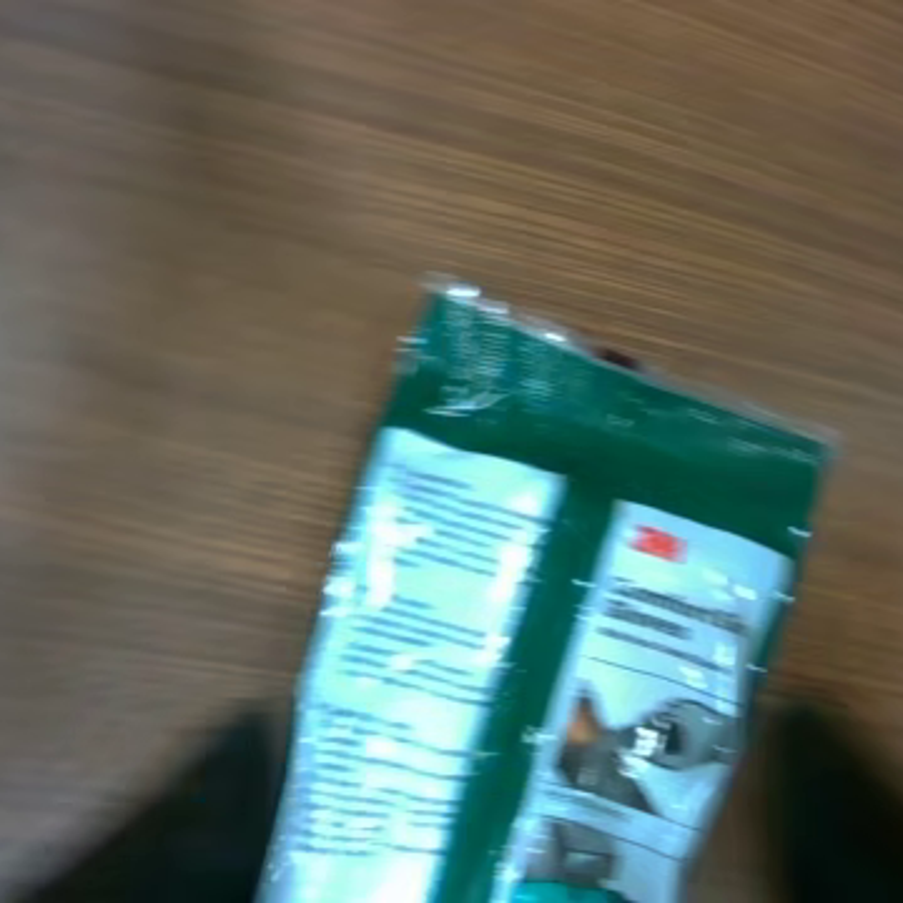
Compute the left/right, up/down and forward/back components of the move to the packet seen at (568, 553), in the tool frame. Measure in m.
right: 0.012m, then down: 0.057m, then forward: 0.127m
